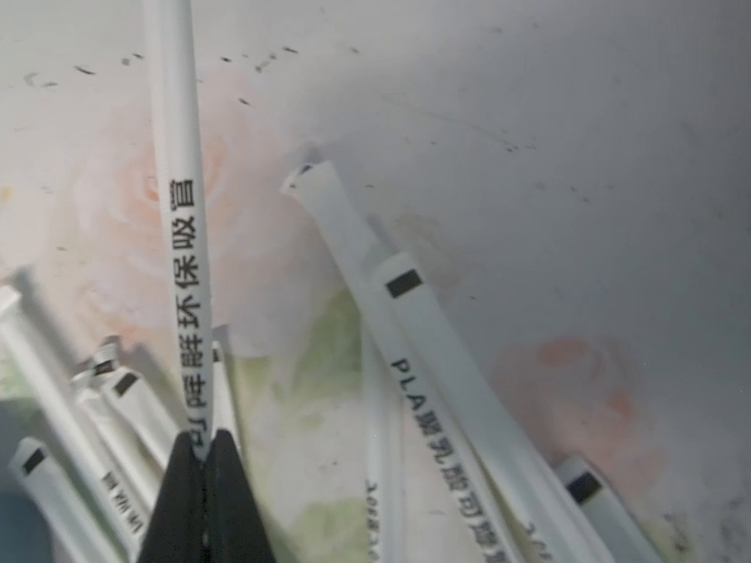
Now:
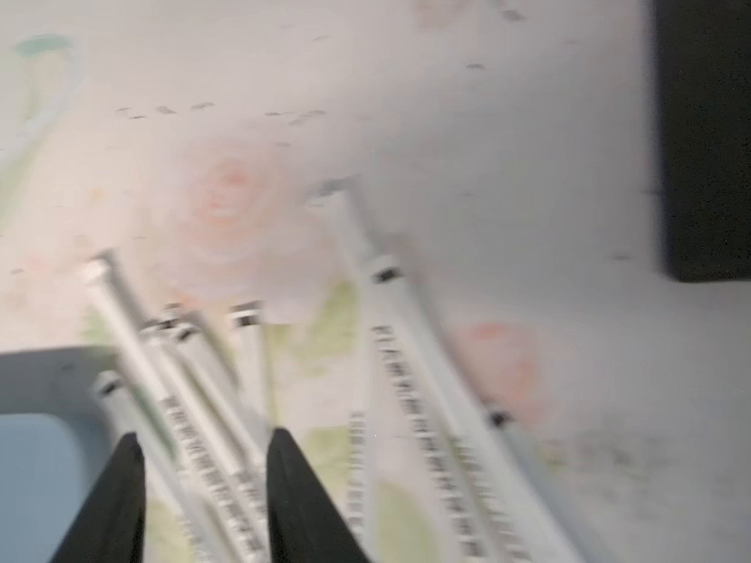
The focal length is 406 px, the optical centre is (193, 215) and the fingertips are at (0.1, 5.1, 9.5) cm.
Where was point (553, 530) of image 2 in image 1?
out of view
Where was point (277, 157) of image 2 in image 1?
[236, 120]
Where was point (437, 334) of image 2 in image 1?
[481, 365]
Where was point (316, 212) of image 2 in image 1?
[294, 196]
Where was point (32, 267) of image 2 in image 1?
out of view
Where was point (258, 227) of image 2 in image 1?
[216, 222]
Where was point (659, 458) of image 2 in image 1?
out of view
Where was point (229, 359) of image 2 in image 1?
[184, 412]
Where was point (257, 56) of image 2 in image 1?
out of view
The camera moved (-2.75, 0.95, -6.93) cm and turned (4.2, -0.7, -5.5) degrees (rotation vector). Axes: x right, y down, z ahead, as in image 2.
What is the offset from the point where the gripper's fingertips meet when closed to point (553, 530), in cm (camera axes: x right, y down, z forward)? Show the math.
In image 1: out of view, so can't triangulate
Estimated depth ≈ 17.0 cm
Right of the camera ≈ 15.1 cm
Down from the camera ≈ 12.4 cm
Offset = (right, down, depth) - fingertips = (15.1, 12.4, 17.0) - (0.1, 5.1, 9.5) = (15.0, 7.3, 7.5) cm
Is that point where the fingertips would close? no
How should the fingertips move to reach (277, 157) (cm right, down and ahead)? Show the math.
In image 1: (236, 120)
Lens distortion: small
Without the rotation = (236, 120) rotated by (-4.2, 0.7, 5.5) degrees = (248, 155)
Shift in x = 248 - 277 = -29 px
Pixels from centre = 248 - 193 = 55 px
Depth = (focal length × move right - pixels from centre × move ahead) / shift = (406 × (-2.75) - 55 × (-6.93)) / (-29) = (-1116.5 - (-381.15)) / (-29) = -735.35 / (-29) = 25.4 cm
Right of the camera ≈ 5.2 cm
Down from the camera ≈ -3.4 cm
Offset = (right, down, depth) - fingertips = (5.2, -3.4, 25.4) - (0.1, 5.1, 9.5) = (5.1, -8.5, 15.9) cm
Is that point where the fingertips would close? no
